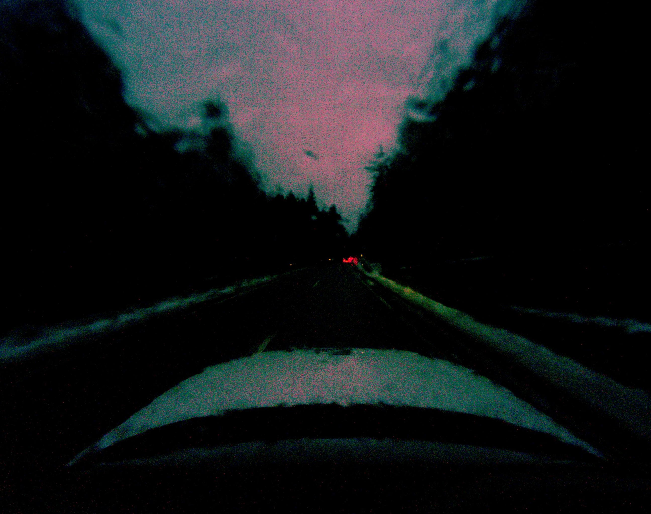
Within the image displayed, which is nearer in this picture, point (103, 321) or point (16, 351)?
point (16, 351)

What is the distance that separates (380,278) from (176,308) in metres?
11.3

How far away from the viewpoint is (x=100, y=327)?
20.3 feet

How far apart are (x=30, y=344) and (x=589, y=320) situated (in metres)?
9.83

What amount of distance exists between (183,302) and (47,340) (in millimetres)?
5220

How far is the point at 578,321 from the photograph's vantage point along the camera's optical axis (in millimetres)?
3085

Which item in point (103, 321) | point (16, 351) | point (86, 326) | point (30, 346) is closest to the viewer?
point (16, 351)

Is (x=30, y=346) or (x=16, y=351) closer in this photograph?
(x=16, y=351)

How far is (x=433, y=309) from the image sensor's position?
254 inches

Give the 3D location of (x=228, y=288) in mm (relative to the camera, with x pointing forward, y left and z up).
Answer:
(14479, 6057, -1964)

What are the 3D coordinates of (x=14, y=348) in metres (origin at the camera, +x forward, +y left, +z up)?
(5.00, 6.47, -1.88)

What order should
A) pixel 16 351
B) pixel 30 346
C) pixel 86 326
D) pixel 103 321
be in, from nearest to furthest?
1. pixel 16 351
2. pixel 30 346
3. pixel 86 326
4. pixel 103 321

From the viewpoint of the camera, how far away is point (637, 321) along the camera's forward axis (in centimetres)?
261

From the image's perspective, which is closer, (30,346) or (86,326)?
(30,346)

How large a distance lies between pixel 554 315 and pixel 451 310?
2.58 meters

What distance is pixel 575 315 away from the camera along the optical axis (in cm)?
316

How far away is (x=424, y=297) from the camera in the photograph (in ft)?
26.5

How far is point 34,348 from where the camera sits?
485cm

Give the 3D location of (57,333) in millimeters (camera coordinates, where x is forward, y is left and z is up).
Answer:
(5770, 6460, -1830)

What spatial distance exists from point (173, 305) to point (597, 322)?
427 inches

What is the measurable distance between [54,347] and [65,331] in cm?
208

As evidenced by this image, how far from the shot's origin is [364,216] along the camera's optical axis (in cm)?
6512

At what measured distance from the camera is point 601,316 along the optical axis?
295 centimetres
